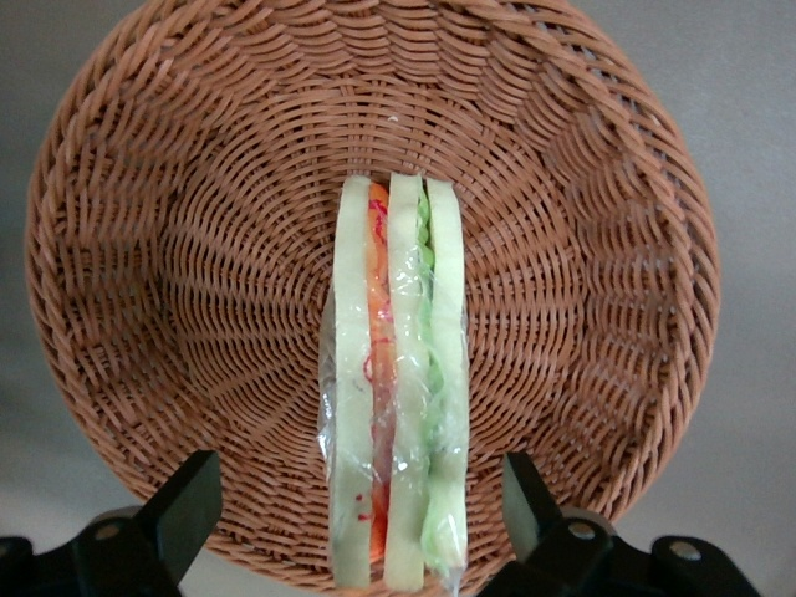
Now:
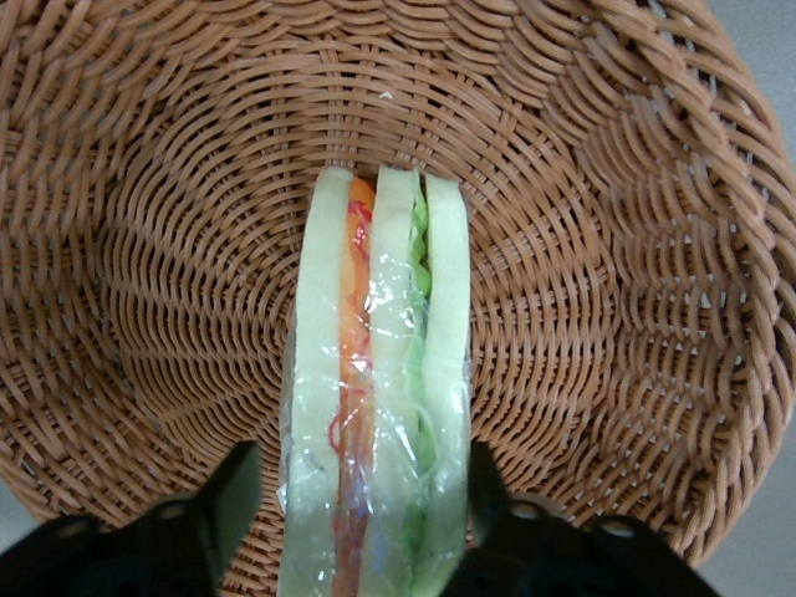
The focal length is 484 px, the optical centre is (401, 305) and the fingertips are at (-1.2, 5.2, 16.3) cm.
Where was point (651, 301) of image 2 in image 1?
[608, 271]
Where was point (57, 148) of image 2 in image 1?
[136, 170]
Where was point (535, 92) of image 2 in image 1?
[508, 112]
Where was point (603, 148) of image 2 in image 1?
[562, 152]
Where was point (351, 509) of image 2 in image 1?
[384, 417]
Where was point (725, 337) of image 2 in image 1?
[661, 293]
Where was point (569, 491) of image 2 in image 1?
[554, 435]
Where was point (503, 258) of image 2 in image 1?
[489, 241]
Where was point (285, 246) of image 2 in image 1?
[316, 240]
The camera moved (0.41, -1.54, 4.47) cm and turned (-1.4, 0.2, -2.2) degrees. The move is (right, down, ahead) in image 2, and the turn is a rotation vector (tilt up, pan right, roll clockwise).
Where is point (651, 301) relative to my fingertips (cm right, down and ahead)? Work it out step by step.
In image 1: (608, 271)
Lens distortion: small
Without the rotation = (608, 271) rotated by (1.4, -0.2, 2.2) degrees = (608, 267)
Shift in x = 608 − 651 = -43 px
Pixels from centre = 608 − 401 = 207 px
Depth = (focal length × move right − pixels from centre × move ahead) ÷ shift = (484 × 0.41 − 207 × 4.47) ÷ (-43) = (198.44 − 925.29) ÷ (-43) = -726.85 ÷ (-43) = 16.9 cm
Right of the camera = (x − centre x) × depth ÷ focal length = (651 − 401) × 16.9 ÷ 484 = 8.7 cm
Down from the camera = (y − centre y) × depth ÷ focal length = (301 − 305) × 16.9 ÷ 484 = -0.1 cm
From the fingertips = (right, down, depth) − fingertips = (8.7, -0.1, 16.9) − (-1.2, 5.2, 16.3) = (9.9, -5.3, 0.6) cm
Between the fingers? no
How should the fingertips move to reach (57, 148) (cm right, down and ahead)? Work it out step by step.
In image 1: (136, 170)
Lens distortion: small
Without the rotation = (136, 170) rotated by (1.4, -0.2, 2.2) degrees = (137, 147)
Shift in x = 137 − 57 = 80 px
Pixels from centre = 137 − 401 = -264 px
Depth = (focal length × move right − pixels from centre × move ahead) ÷ shift = (484 × 0.41 − (-264) × 4.47) ÷ 80 = (198.44 − (-1180.08)) ÷ 80 = 1378.52 ÷ 80 = 17.2 cm
Right of the camera = (x − centre x) × depth ÷ focal length = (57 − 401) × 17.2 ÷ 484 = -12.2 cm
Down from the camera = (y − centre y) × depth ÷ focal length = (148 − 305) × 17.2 ÷ 484 = -5.6 cm
From the fingertips = (right, down, depth) − fingertips = (-12.2, -5.6, 17.2) − (-1.2, 5.2, 16.3) = (-11.0, -10.8, 0.9) cm
Between the fingers? no
